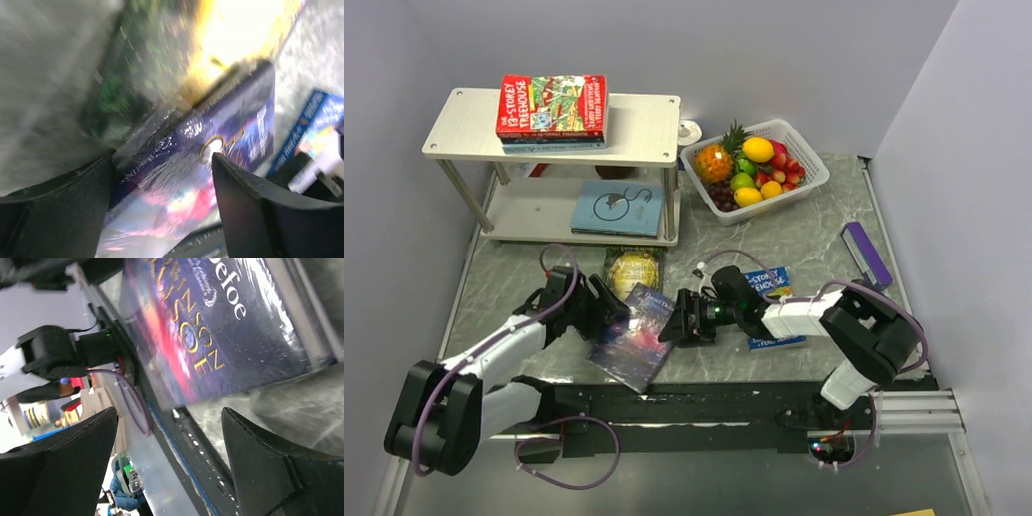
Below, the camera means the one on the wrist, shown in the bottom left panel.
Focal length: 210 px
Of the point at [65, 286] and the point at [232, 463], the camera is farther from the point at [65, 286].
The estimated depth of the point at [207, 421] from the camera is 212 mm.
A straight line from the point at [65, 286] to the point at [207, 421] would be 192 mm long.
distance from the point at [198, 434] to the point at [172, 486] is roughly 199 mm
